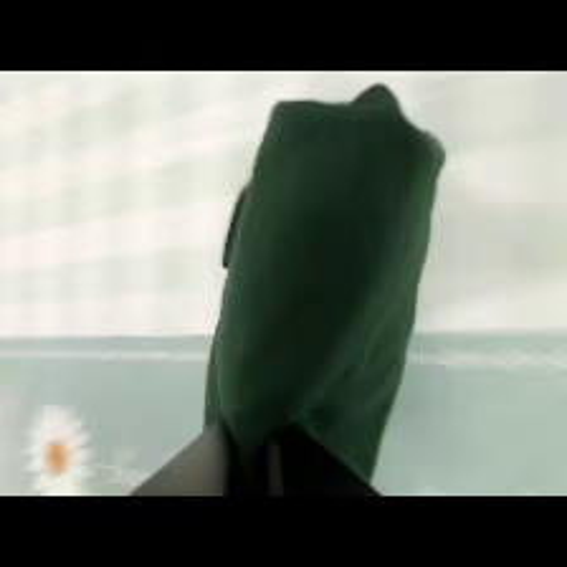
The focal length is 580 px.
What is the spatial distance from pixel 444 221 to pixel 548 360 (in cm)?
10.6

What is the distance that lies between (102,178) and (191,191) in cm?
12.3

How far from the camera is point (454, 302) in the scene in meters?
0.377

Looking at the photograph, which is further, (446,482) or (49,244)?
(49,244)

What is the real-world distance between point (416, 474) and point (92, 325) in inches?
14.27

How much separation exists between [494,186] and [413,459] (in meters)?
0.186

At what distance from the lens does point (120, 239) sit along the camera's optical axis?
575 mm

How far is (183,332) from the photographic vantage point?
53.0 centimetres

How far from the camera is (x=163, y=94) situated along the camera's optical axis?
0.526 m

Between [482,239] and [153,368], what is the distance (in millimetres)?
321

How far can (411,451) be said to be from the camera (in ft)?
1.305

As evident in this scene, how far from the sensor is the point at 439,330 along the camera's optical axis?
0.385 metres

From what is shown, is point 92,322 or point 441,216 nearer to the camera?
point 441,216

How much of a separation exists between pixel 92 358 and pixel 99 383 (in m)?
0.028

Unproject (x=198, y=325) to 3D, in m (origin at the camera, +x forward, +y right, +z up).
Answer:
(0.518, -0.042, -0.009)

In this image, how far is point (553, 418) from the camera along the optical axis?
0.345 m

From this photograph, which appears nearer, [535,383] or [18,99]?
[535,383]

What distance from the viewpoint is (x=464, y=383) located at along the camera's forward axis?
0.376 m

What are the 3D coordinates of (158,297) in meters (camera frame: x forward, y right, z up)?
(0.548, -0.083, 0.017)

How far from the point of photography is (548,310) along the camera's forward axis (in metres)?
0.343

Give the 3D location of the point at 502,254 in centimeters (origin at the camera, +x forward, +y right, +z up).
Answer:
(35.6, 15.7, 3.7)
